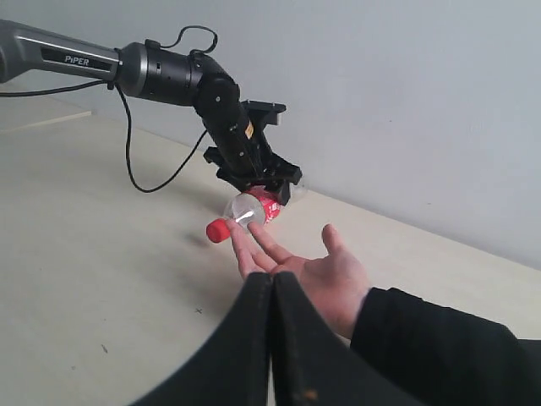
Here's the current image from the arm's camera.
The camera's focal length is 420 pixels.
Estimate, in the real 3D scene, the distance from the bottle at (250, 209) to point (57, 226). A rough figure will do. 0.28 metres
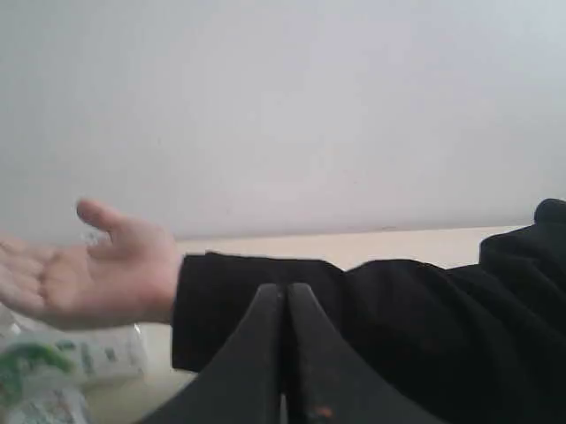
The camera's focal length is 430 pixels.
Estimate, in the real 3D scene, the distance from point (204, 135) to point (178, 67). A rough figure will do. 0.10 metres
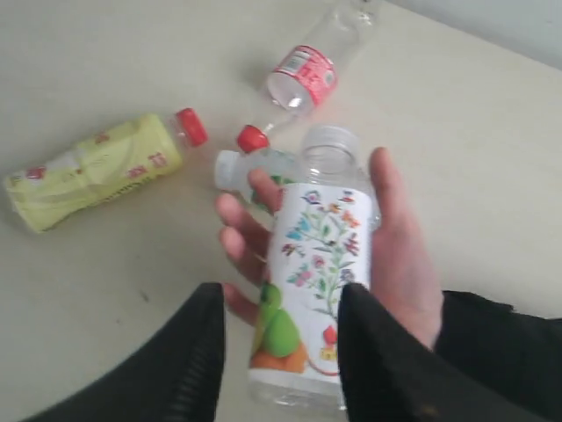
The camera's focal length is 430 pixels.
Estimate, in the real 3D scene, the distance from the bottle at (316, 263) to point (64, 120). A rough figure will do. 0.42 metres
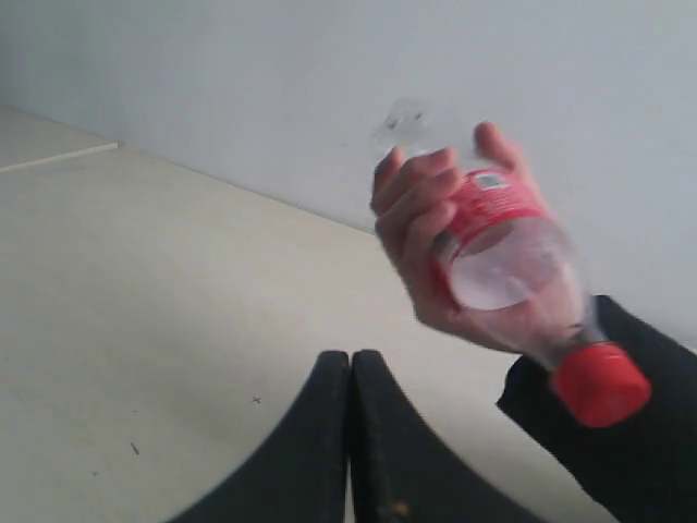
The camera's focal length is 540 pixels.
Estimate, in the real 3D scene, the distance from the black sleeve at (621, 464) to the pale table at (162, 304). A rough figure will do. 0.48 metres
